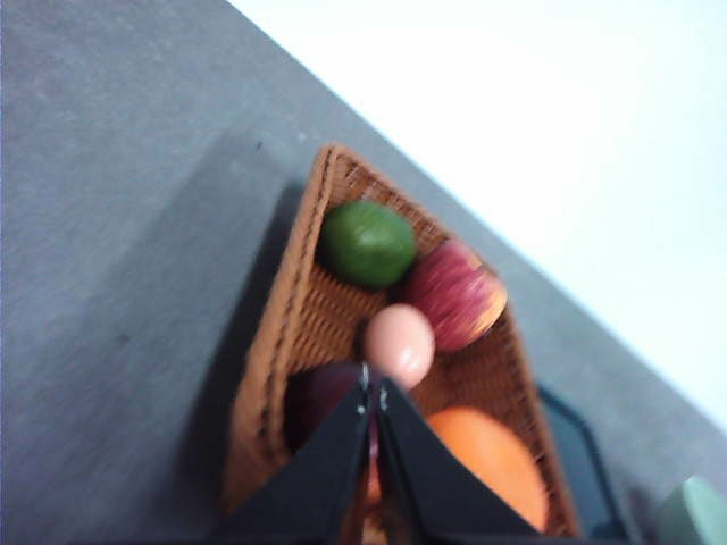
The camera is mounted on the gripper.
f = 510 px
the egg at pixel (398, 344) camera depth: 298 millimetres
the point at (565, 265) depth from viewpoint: 845 millimetres
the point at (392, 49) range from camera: 662 millimetres
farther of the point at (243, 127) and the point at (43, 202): The point at (243, 127)
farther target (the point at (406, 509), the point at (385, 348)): The point at (385, 348)
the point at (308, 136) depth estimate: 511 millimetres
